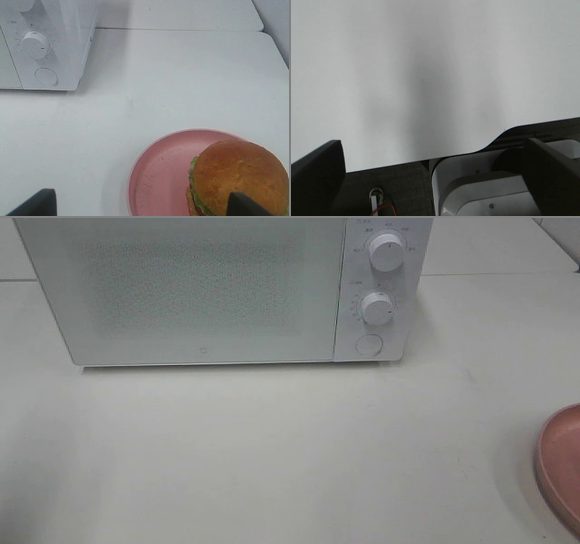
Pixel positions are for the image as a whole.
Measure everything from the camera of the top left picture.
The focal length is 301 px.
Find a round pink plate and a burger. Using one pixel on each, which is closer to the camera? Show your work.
Round pink plate: pixel (157, 186), depth ≈ 40.0 cm
Burger: pixel (240, 171), depth ≈ 28.6 cm
Comparison: 28.6 < 40.0
Answer: burger
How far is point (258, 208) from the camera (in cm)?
10.4
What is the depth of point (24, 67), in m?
0.489
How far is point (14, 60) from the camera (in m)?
0.478
